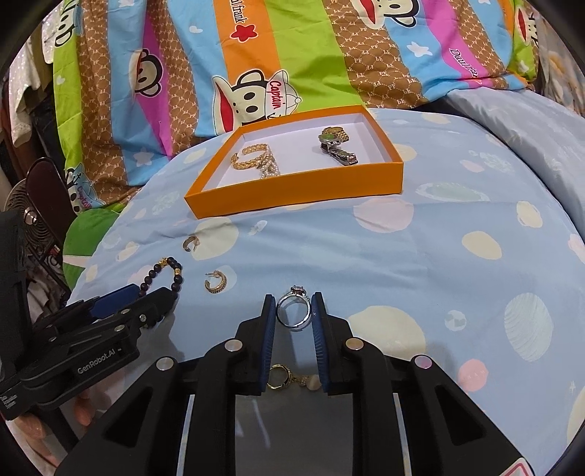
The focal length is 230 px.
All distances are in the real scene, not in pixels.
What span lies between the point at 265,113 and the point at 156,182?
27.7cm

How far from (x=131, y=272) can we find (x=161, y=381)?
0.208 meters

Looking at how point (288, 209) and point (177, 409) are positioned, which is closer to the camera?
point (177, 409)

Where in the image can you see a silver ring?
(293, 308)

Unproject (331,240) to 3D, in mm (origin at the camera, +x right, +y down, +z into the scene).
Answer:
(27, -4, 164)

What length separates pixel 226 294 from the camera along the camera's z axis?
15.7 centimetres

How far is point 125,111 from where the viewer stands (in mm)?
412

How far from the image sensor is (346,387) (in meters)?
0.066

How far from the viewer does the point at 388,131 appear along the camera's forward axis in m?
0.273

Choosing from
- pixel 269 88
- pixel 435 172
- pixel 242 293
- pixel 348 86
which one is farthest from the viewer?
pixel 269 88

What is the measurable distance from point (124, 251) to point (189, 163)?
0.211 m

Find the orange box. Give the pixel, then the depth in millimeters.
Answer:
(293,190), 192 millimeters

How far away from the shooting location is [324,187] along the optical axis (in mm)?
187

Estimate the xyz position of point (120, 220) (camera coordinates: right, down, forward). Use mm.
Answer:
(-303, -45, 312)

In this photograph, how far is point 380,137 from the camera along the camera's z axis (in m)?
0.223

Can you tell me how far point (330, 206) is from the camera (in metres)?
0.189

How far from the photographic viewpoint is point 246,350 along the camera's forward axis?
0.077 metres

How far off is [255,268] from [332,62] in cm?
49.7

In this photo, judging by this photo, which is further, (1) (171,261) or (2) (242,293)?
(1) (171,261)
